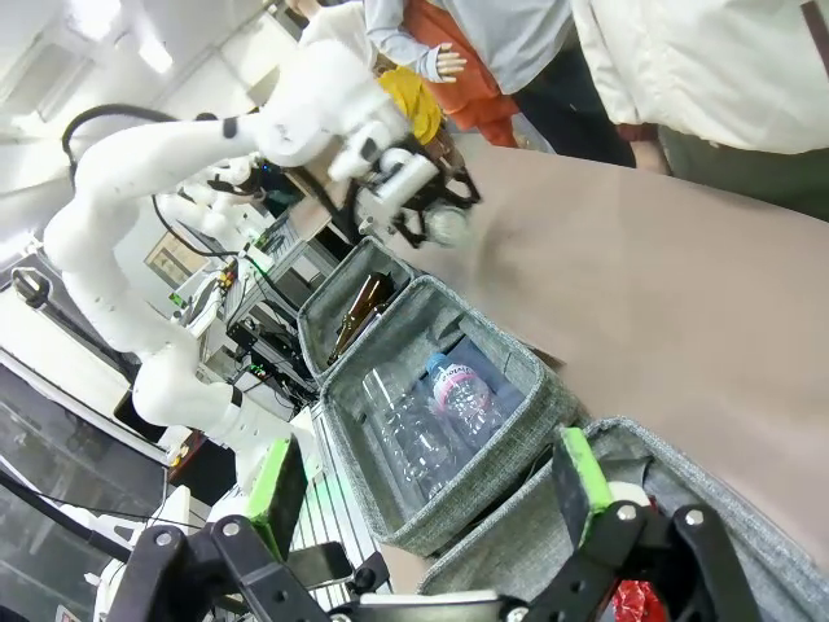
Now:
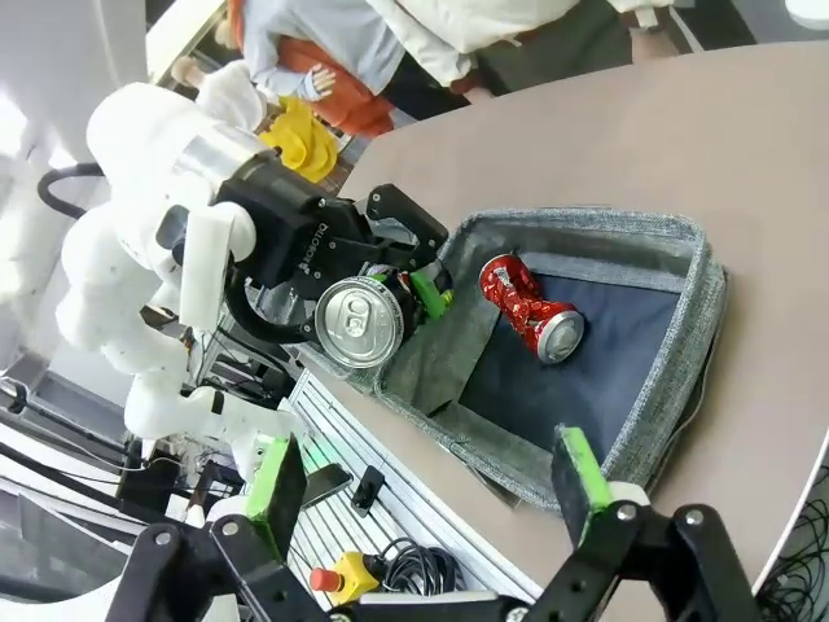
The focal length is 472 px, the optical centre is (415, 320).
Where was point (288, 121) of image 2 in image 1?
[395, 78]
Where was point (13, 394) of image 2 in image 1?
[35, 288]
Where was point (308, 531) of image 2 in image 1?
hidden
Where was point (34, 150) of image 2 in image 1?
[124, 37]
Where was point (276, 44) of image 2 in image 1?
[405, 3]
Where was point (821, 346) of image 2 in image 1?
out of view
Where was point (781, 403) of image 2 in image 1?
out of view
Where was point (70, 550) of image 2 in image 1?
[57, 443]
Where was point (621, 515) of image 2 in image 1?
on the gripper
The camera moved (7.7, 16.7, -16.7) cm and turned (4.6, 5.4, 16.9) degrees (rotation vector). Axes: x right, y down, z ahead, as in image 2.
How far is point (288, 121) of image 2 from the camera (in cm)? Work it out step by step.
Match in image 1: (395, 78)
Lens distortion: too large to triangulate
Depth ≈ 243.0 cm
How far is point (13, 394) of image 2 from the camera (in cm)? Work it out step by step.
Match in image 1: (35, 288)
Lens distortion: too large to triangulate
Depth ≈ 170.9 cm
